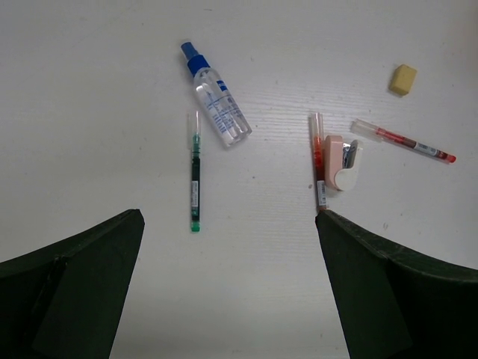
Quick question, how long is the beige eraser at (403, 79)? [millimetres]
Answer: 37 millimetres
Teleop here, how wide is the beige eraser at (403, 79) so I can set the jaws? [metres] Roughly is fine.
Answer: 0.03 metres
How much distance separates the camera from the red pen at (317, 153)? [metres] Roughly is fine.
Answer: 0.35 metres
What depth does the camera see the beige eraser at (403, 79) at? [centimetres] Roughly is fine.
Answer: 36 centimetres
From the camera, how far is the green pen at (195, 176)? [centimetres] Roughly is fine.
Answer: 34 centimetres
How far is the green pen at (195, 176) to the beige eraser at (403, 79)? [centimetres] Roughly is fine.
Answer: 29 centimetres
